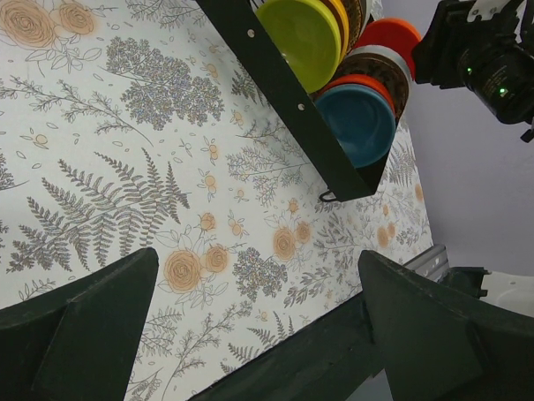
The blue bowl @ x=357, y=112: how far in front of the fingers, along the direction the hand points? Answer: Close to 31.1 cm.
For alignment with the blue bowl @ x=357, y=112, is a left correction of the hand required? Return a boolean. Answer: false
